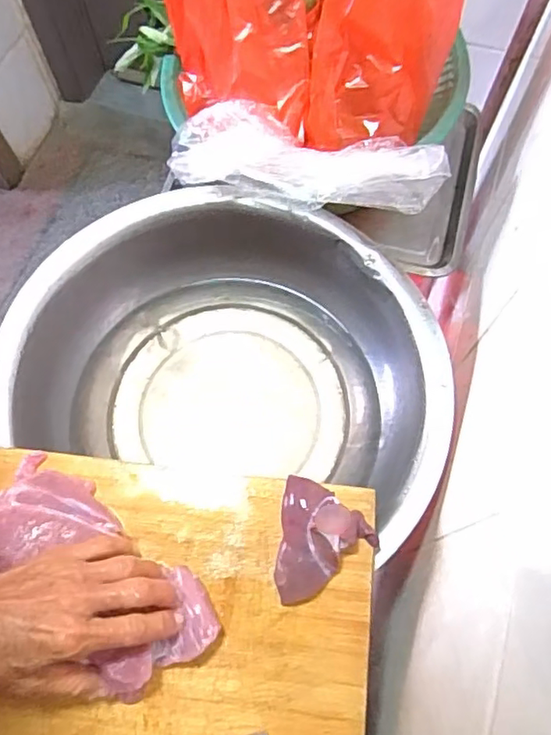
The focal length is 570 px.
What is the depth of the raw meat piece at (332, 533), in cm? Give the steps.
Edge pixels: (295, 475), (295, 605)
Physical span ≈ 10.2 cm
Span in the image = 605 − 475 = 130 px
Depth = focal length × physical span ÷ span in the image = 570 × 10.2 ÷ 130 = 44.7 cm
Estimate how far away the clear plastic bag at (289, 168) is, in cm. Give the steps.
Edge pixels: (176, 136), (440, 187)
Physical span ≈ 27.8 cm
Span in the image = √((440 − 176)² + (187 − 136)²) = 269 px
Depth = focal length × physical span ÷ span in the image = 570 × 27.8 ÷ 269 = 58.9 cm
